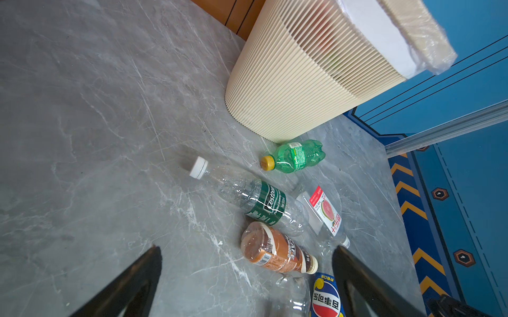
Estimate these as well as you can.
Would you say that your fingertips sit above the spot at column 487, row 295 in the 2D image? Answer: Yes.
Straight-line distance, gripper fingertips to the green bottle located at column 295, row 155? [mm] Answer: The distance separating the green bottle located at column 295, row 155 from the fingertips is 312 mm.
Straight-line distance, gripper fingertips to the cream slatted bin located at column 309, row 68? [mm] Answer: The distance separating the cream slatted bin located at column 309, row 68 from the fingertips is 245 mm.
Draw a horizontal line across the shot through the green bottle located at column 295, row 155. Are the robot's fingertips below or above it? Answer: The robot's fingertips appear below the green bottle located at column 295, row 155 in the shot.
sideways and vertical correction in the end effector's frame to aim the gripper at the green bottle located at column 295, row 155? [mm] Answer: To center the green bottle located at column 295, row 155 on the tool axis, the gripper moves 107 mm right and 85 mm down.
